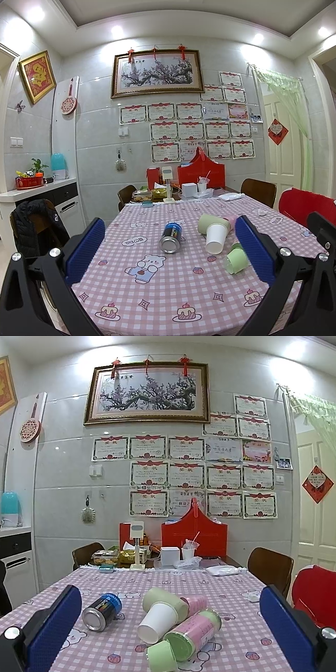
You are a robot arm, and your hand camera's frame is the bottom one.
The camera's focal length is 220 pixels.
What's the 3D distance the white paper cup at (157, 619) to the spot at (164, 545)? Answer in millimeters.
Approx. 935 millimeters
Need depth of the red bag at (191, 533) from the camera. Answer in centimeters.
Approx. 133.9 centimeters
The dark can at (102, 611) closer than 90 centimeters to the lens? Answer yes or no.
Yes
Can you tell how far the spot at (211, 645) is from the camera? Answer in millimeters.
Approx. 394 millimeters
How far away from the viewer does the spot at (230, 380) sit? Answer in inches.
Approx. 63.1 inches
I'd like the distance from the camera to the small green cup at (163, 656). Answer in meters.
Approx. 0.300 meters
